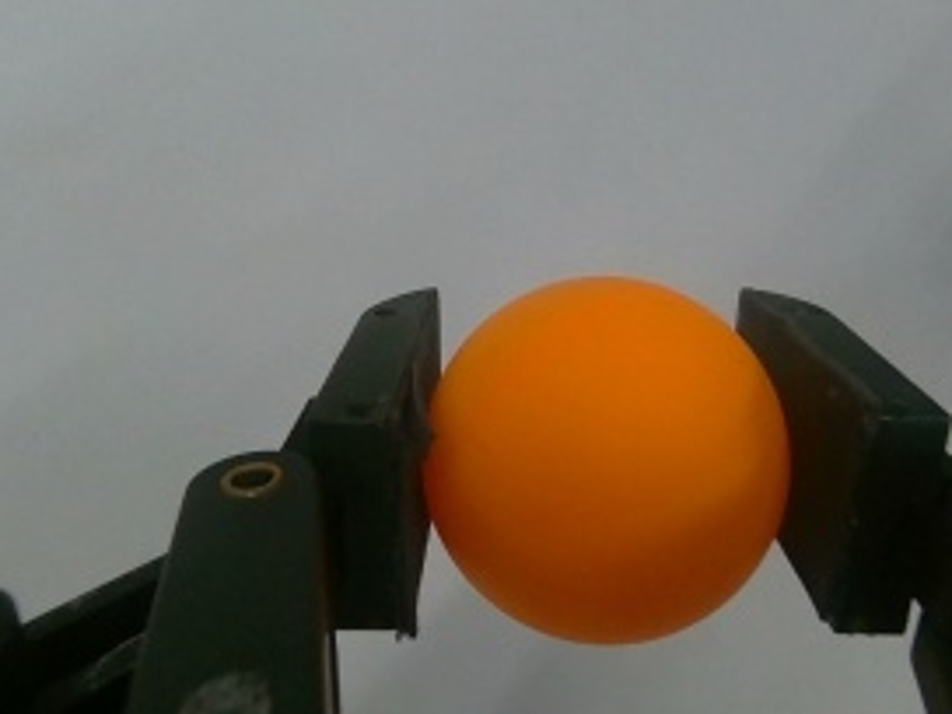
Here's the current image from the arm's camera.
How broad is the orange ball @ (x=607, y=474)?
1.6 inches
